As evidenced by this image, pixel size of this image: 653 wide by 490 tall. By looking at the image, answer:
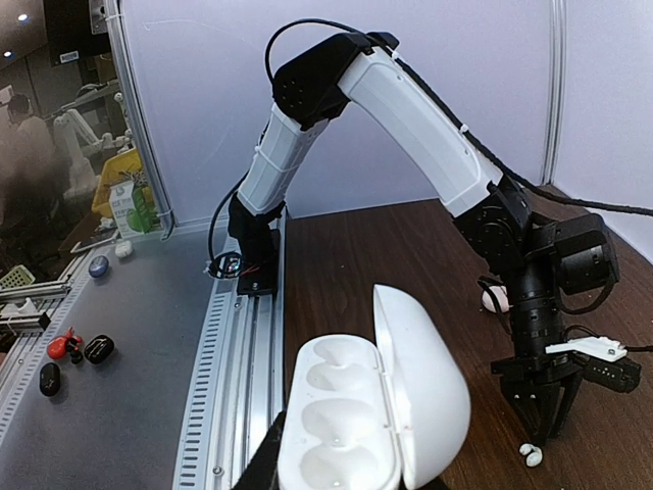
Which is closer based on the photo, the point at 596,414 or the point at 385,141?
the point at 596,414

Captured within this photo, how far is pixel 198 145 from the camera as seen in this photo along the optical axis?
2.346 feet

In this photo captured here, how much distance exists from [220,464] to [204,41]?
2.397 feet

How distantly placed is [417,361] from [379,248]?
57.1 centimetres

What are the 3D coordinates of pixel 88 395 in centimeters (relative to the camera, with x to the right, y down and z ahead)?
(-35.9, 22.5, 38.9)

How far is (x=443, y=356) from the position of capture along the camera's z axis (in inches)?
2.85

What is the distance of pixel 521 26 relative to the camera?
24.69 inches

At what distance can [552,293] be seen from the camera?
0.969 feet

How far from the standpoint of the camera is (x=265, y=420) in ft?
1.187

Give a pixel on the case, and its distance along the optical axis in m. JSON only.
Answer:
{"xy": [352, 419], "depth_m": 0.070}

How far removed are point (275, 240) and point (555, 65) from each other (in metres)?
0.807

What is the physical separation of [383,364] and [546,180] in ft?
3.205

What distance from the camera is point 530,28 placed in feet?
2.065

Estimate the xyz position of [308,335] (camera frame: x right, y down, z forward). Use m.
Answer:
(-0.032, 0.129, 0.472)

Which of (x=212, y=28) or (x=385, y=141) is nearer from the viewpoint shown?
(x=212, y=28)

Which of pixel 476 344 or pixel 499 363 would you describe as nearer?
pixel 499 363

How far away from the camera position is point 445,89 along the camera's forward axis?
2.313 feet

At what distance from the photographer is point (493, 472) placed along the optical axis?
0.893ft
